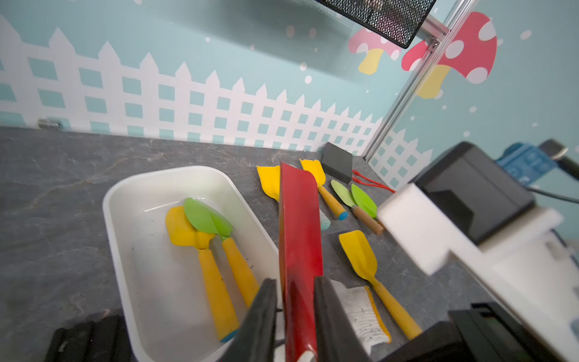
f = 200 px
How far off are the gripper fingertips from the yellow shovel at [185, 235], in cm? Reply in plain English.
About 24.4 cm straight-line.
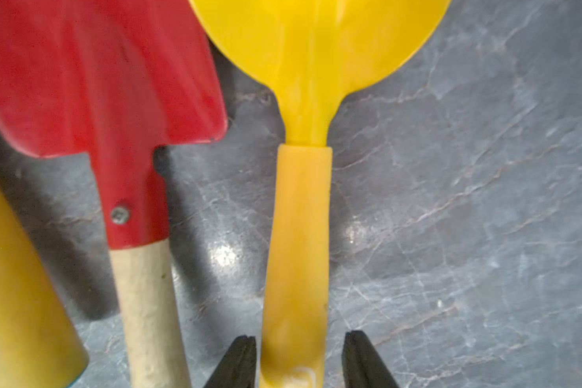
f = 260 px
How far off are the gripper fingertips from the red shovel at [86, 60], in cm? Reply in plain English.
About 11.3 cm straight-line.
